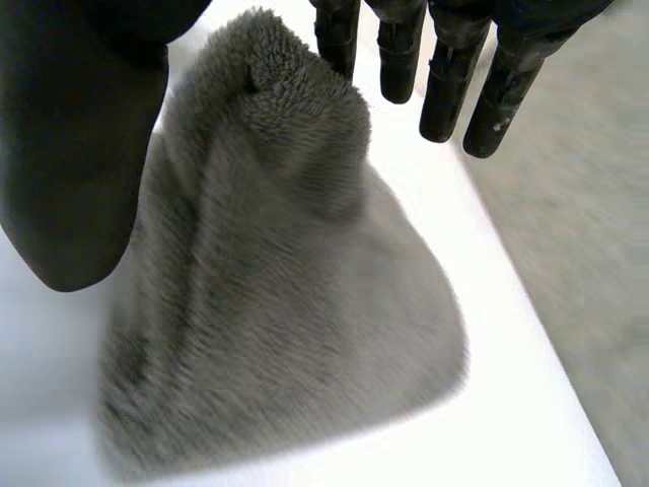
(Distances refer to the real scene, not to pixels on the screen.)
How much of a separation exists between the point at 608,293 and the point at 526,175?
24.3cm

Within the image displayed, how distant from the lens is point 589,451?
0.507 metres

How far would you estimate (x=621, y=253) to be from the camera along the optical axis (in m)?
0.592

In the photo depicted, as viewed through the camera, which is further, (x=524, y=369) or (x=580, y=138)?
(x=580, y=138)

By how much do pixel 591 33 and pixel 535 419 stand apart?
2.158 ft

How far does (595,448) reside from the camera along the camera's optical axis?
527 millimetres

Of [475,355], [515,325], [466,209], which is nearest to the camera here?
[475,355]

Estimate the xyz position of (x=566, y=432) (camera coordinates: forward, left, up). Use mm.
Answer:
(487, -302, -237)

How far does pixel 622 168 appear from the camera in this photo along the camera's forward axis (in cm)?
61.6

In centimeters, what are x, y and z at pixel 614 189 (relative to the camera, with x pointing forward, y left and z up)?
(61.7, -45.8, 7.9)

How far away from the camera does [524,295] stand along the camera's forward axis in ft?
2.131

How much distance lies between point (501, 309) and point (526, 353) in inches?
2.51

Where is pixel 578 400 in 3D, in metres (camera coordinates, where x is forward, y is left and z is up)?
(0.585, -0.381, -0.237)

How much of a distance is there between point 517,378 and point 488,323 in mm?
71

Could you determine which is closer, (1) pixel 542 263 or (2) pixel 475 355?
(2) pixel 475 355

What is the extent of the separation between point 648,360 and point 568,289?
5.32 inches

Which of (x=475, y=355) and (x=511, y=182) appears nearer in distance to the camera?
(x=475, y=355)

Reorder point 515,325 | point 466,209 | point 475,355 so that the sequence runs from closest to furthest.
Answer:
point 475,355 < point 515,325 < point 466,209

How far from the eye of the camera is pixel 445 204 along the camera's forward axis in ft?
1.981

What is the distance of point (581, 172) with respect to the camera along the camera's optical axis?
656mm

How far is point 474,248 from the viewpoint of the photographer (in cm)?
58.9

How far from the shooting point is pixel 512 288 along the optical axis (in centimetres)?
61.9

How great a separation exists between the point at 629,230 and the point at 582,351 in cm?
19.4
